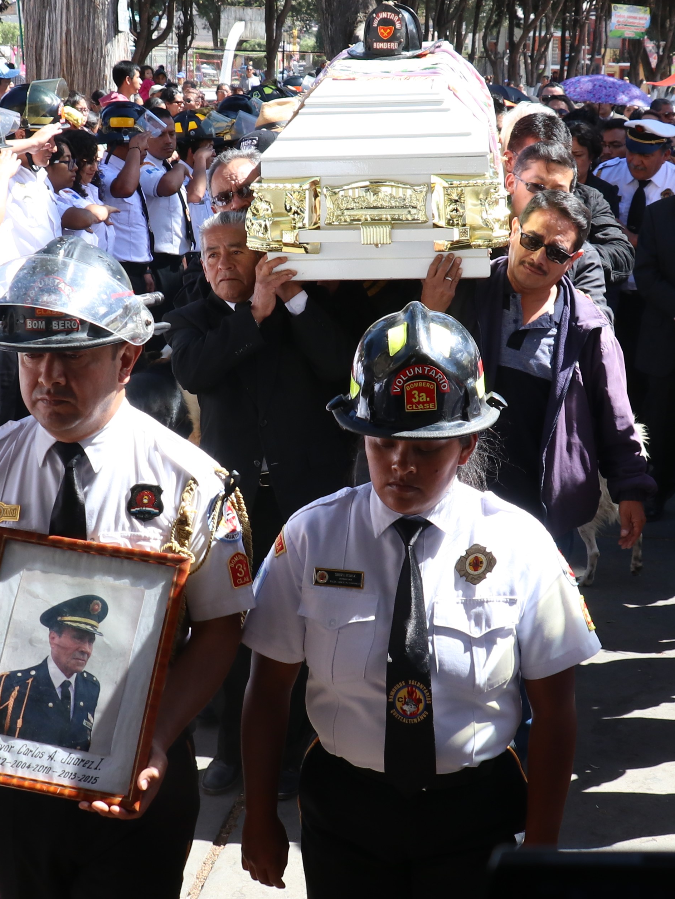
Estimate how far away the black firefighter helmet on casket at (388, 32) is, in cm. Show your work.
Opposite edges: (364, 29), (420, 29)
Actual size ≈ 20.3 cm
Apparent size = 420 - 364 = 56 px
Focal length ≈ 1460 px
Distance = focal length × actual size / apparent size = 1460 × 20.3 / 56 = 529.2 cm
